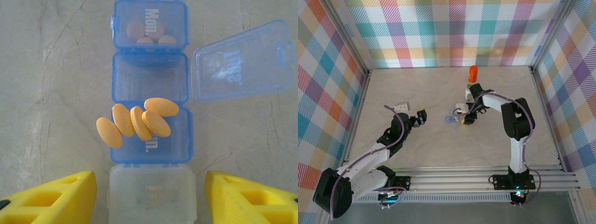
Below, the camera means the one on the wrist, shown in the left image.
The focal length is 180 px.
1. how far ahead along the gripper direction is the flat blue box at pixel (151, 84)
4.1 centimeters.
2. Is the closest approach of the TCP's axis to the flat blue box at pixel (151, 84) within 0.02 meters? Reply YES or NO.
NO.
